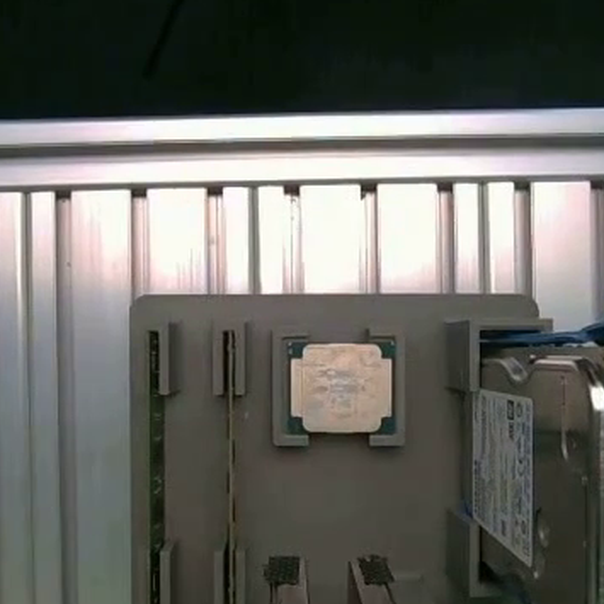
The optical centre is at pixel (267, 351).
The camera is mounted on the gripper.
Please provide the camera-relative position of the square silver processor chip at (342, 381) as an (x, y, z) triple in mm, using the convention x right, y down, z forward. [36, 14, 323]
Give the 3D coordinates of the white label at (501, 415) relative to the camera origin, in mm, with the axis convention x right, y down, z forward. [96, 26, 275]
